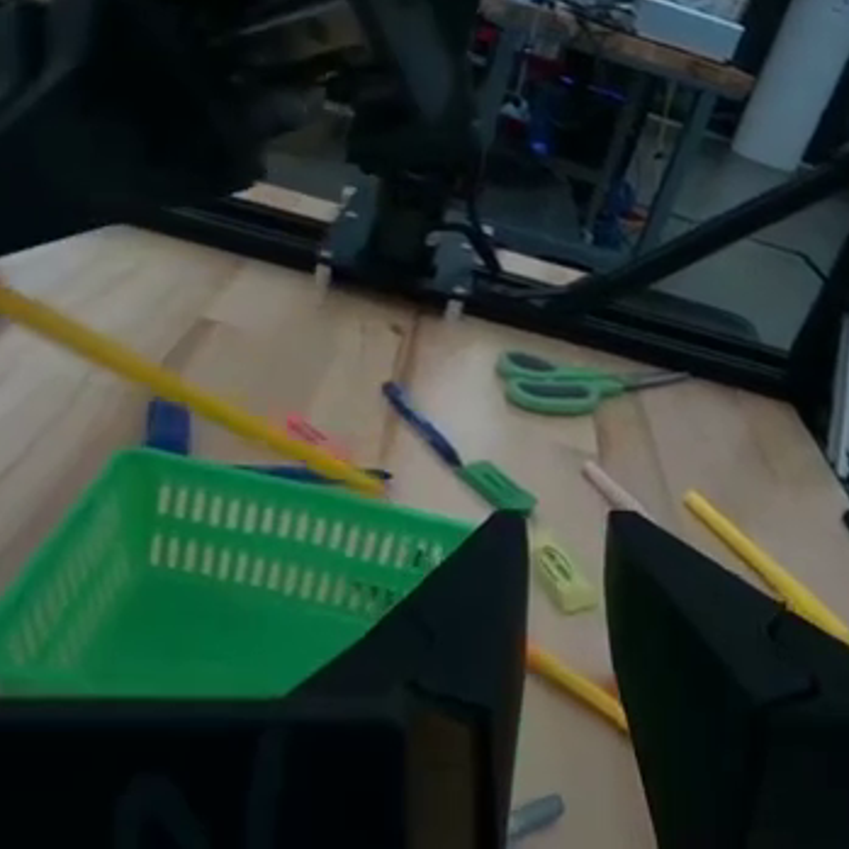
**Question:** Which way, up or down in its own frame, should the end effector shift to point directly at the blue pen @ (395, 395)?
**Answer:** down

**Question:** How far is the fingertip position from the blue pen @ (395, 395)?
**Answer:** around 15.6 inches

